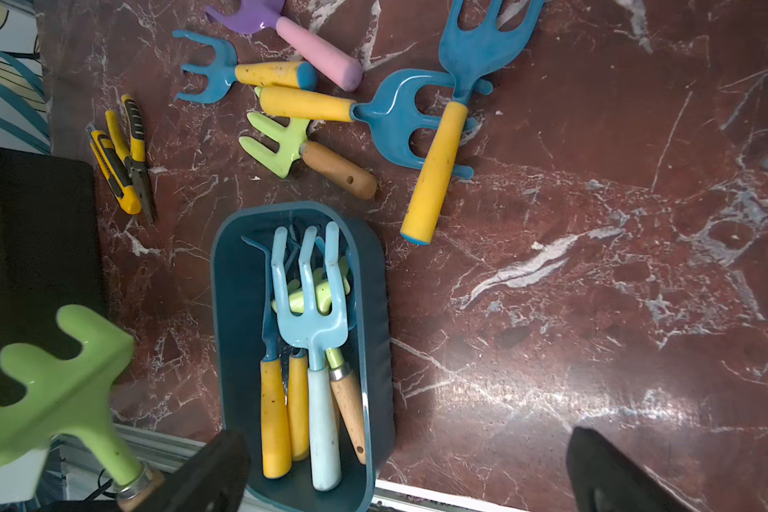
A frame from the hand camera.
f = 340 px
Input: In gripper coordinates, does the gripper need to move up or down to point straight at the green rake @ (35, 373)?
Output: down
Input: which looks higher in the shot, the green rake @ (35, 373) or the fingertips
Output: the green rake @ (35, 373)
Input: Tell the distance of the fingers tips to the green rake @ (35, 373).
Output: ~9.3 inches
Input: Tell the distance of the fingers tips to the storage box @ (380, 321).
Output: ~7.5 inches
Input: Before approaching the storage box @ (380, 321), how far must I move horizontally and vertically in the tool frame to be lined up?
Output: 0.9 inches left; 3.4 inches down
